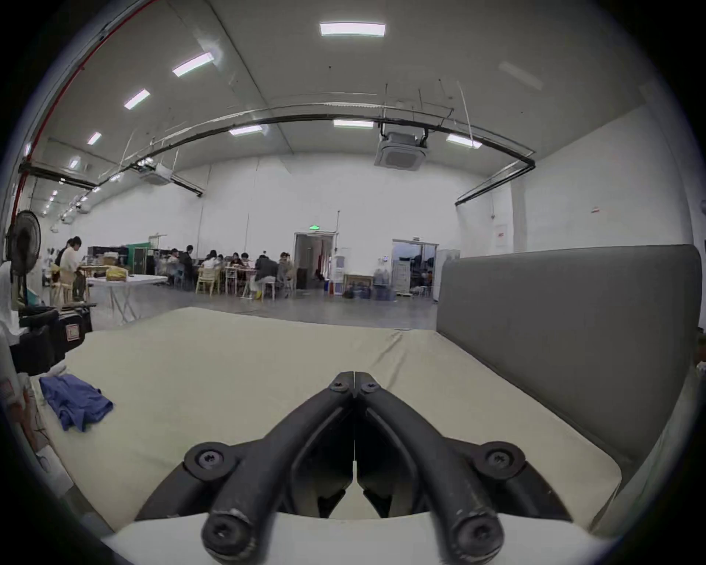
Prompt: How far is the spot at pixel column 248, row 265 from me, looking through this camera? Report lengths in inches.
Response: 197.3 inches.

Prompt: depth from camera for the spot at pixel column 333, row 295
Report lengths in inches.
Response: 272.2 inches.

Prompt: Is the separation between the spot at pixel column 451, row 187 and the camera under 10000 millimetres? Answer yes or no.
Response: Yes.

